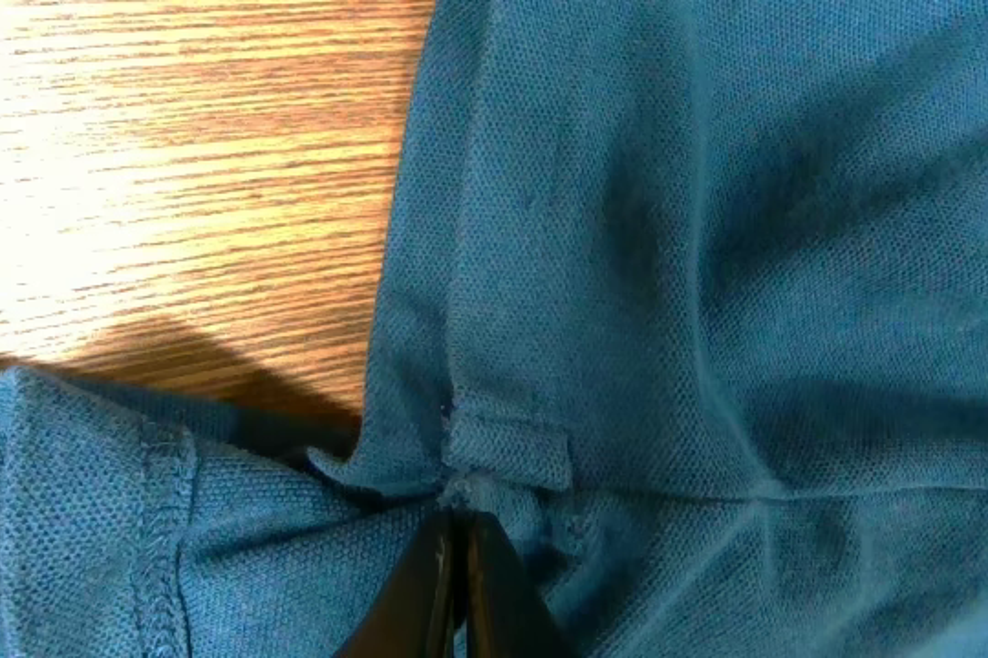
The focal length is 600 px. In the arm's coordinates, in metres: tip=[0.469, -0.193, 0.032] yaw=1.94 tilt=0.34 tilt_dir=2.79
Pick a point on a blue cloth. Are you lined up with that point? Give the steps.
Blue cloth: pixel (710, 357)
Spot straight below the gripper: (435, 483)
Offset right in the picture ~ 0.060 m
Offset up in the picture ~ 0.022 m
Picture right, in the arm's axes = (cos(yaw), sin(yaw)) = (cos(1.94), sin(1.94)) = (-0.361, 0.933)
Picture up, in the arm's axes = (-sin(yaw), cos(yaw)) = (-0.933, -0.361)
Move = offset right * picture right + offset up * picture up = 0.060 * (-0.361, 0.933) + 0.022 * (-0.933, -0.361) = (-0.042, 0.048) m
Goal = tip + move = (0.469, -0.193) + (-0.042, 0.048) = (0.427, -0.145) m
Length of the move = sqrt((-0.042)**2 + 0.048**2) = 0.064 m
Lined up (within 0.02 m)? 0.064 >= 0.02, so no
